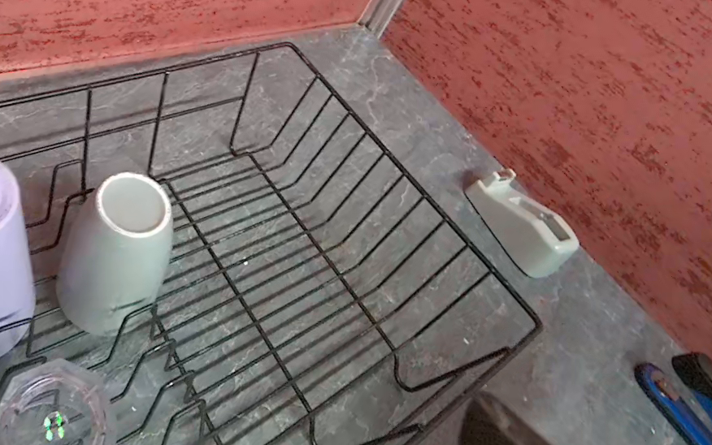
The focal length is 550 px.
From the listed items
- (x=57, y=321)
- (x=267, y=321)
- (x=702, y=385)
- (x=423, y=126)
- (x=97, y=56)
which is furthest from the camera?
(x=423, y=126)

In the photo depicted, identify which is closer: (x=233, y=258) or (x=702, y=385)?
(x=233, y=258)

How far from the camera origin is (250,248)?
1.809 feet

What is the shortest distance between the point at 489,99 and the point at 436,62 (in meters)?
0.099

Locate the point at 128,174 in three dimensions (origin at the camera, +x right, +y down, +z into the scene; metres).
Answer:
(-0.158, -0.028, 0.361)

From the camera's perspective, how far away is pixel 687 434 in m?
0.696

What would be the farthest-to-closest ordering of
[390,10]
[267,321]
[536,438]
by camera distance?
[390,10]
[267,321]
[536,438]

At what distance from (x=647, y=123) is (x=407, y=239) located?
34.3 centimetres

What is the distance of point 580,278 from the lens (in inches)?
30.87

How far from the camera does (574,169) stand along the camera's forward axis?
87.1cm

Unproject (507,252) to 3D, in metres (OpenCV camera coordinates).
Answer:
(0.165, 0.027, 0.748)

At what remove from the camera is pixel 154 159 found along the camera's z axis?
1.798 ft

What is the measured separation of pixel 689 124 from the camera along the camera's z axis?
30.47 inches

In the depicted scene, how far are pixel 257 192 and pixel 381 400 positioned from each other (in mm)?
218

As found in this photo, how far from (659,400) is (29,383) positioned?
0.630 metres

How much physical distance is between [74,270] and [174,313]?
0.408 feet

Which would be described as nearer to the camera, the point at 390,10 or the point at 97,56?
the point at 97,56

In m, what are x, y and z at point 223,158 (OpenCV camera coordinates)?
(-0.146, -0.064, 0.601)

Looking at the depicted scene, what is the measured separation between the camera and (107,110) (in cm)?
55.1

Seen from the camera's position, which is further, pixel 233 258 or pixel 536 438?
pixel 233 258

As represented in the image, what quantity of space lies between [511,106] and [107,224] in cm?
69.5

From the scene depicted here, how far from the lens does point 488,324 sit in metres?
0.661

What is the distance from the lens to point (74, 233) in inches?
14.03
